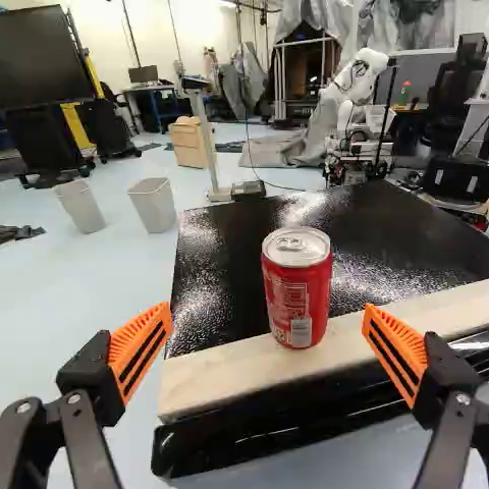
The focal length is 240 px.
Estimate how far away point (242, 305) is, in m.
0.290
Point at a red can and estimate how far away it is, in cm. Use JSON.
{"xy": [296, 257], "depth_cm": 17.8}
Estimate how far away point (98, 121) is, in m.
3.753
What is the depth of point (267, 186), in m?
2.762
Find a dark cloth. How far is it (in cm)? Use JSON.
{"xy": [0, 233], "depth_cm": 204.4}
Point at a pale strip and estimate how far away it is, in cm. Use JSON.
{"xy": [204, 379], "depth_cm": 21.8}
